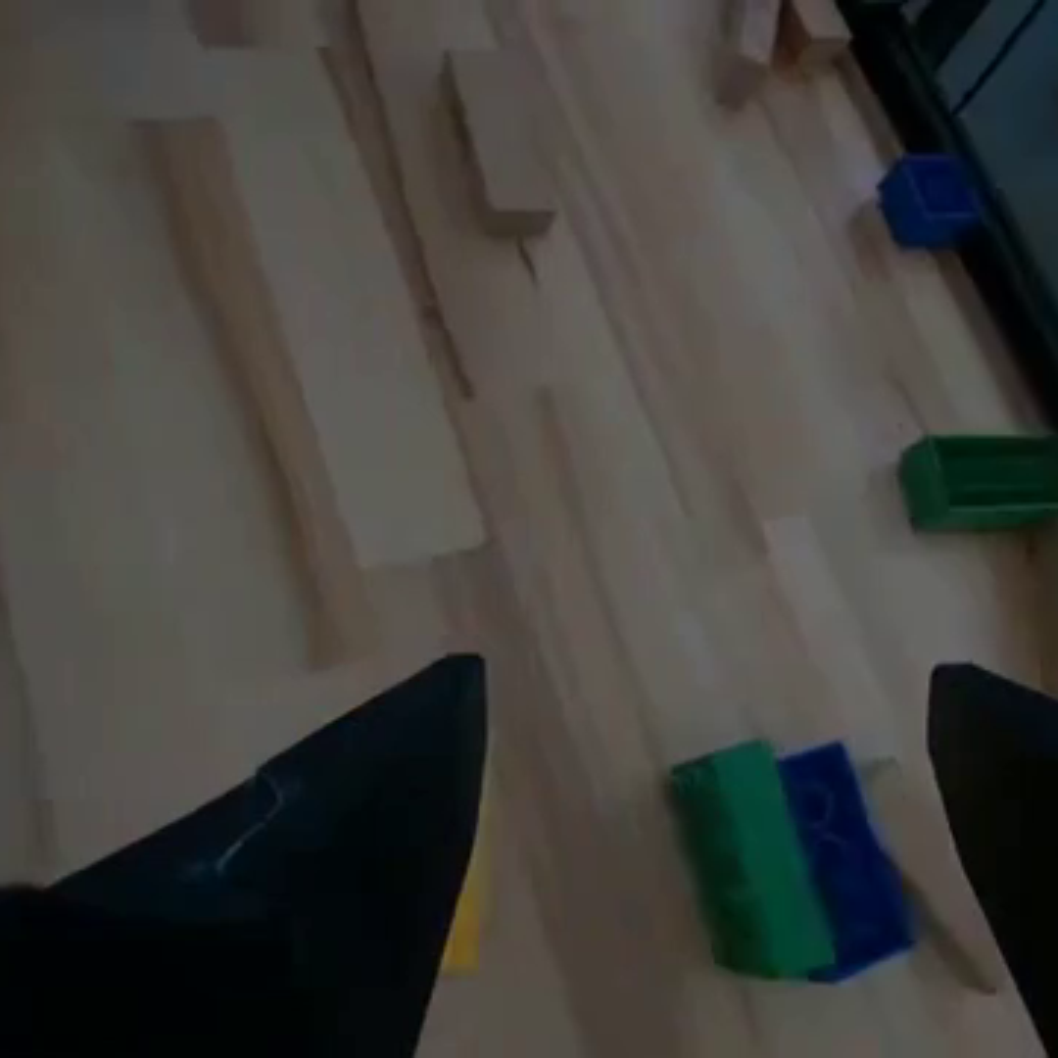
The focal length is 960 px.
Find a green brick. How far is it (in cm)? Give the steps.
Location: (768, 921)
Endpoints: (718, 754), (781, 977)
Size in the image = sqrt((781 - 718)^2 + (977 - 754)^2) = 232 px
Physical size ≈ 6.2 cm
Depth = focal length * physical size / size in the image = 960 * 6.2 / 232 = 25.7 cm
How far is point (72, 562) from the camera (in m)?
0.267
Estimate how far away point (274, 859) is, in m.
0.063
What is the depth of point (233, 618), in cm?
27.6
